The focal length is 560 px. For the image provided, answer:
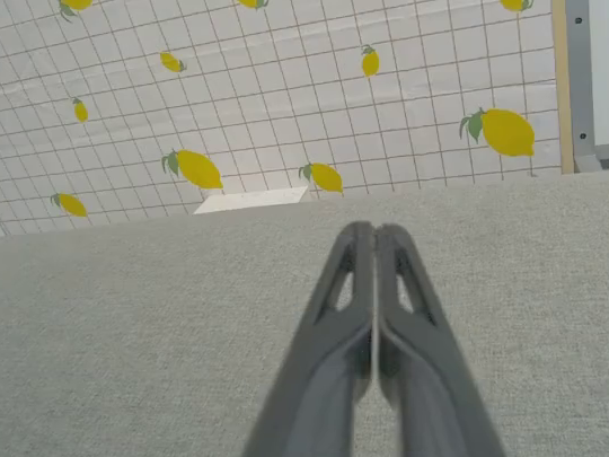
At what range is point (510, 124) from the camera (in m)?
0.862

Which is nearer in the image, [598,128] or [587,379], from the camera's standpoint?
[587,379]

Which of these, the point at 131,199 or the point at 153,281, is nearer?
the point at 153,281

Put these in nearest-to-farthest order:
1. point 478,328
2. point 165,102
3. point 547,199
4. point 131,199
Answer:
point 478,328 → point 547,199 → point 165,102 → point 131,199

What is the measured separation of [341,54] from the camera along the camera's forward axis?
0.892 metres

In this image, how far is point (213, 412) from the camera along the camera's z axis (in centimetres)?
28.7

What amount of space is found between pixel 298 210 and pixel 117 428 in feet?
0.748

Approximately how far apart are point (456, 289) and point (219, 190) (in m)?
0.850

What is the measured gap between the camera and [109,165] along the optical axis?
45.97 inches

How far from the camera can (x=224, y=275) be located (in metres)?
0.397

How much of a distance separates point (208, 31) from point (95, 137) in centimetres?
35.2

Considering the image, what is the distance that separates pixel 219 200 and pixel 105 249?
609mm

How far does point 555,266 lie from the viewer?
1.008 ft

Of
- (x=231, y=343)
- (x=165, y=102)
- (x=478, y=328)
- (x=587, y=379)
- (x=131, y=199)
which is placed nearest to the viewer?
(x=587, y=379)

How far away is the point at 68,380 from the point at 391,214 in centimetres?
23.7

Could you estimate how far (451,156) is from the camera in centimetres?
92.3

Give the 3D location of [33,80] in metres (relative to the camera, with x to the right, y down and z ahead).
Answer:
(-0.523, -0.287, 1.106)

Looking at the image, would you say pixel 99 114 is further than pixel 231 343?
Yes

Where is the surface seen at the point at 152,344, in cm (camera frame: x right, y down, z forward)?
(-8.9, 6.9, 34.8)

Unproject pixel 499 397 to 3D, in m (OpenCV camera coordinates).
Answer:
(0.085, 0.074, 0.243)

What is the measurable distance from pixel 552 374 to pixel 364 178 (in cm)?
76.3

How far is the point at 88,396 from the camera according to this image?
32.4 centimetres

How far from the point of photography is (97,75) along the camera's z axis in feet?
3.464
